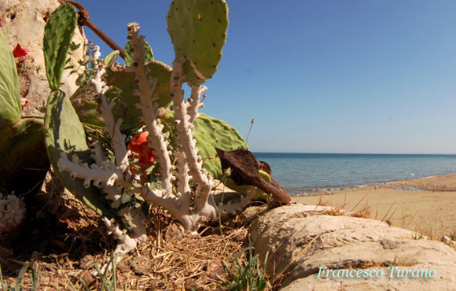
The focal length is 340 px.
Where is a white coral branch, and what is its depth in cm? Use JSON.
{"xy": [149, 108], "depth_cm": 66.5}
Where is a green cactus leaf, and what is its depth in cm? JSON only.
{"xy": [72, 145], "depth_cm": 66.3}
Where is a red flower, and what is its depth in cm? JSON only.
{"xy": [141, 149], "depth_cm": 77.8}
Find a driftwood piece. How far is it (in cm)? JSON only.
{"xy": [251, 173], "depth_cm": 77.7}
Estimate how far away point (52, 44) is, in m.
0.65
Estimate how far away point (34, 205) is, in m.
0.78
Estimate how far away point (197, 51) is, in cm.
60.5
